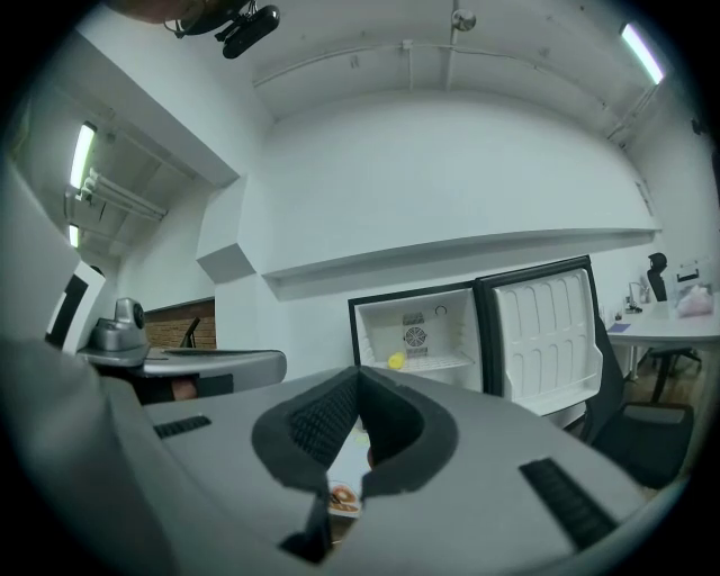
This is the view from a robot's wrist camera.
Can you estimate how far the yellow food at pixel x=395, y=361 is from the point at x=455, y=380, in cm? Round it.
Approximately 30 cm.
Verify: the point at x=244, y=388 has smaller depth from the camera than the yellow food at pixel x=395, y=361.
Yes.
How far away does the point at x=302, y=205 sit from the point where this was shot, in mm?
The point at x=302, y=205 sits about 881 mm away.
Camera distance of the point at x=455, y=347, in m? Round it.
Estimated at 0.61 m.
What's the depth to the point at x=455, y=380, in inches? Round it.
22 in or so.
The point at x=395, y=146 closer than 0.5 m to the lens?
No.
